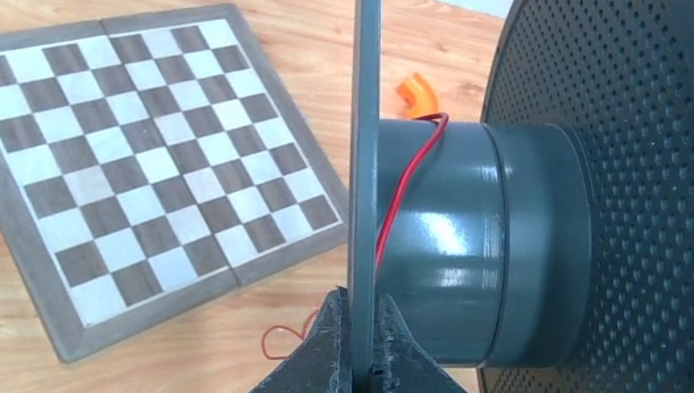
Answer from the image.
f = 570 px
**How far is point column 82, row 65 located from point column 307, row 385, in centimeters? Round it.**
51 cm.

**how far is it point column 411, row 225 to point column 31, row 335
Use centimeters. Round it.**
39 cm.

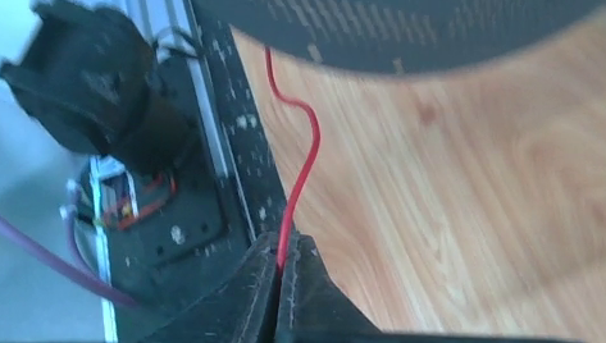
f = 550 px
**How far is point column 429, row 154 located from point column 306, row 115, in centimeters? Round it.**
10 cm.

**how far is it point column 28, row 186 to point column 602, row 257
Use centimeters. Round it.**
48 cm.

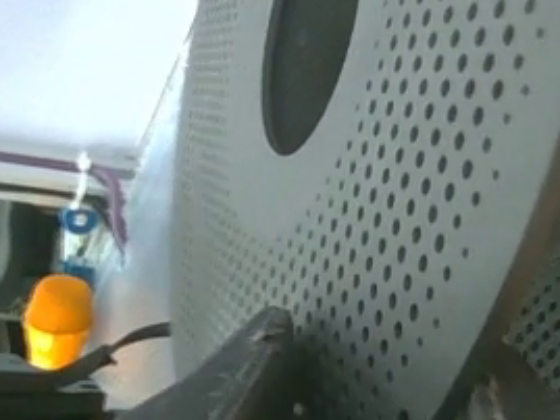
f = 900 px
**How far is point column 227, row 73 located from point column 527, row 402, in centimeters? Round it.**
13 cm.

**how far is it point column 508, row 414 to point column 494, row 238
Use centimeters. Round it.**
2 cm.

